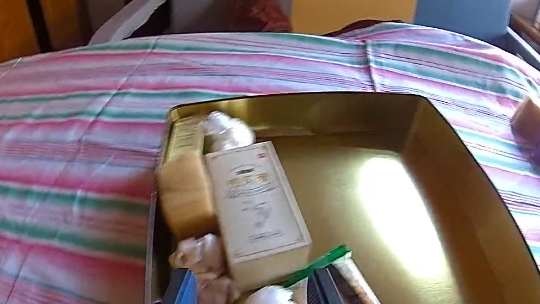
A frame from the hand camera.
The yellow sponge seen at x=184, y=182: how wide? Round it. 4 centimeters
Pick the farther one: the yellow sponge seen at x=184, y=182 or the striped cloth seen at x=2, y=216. The striped cloth
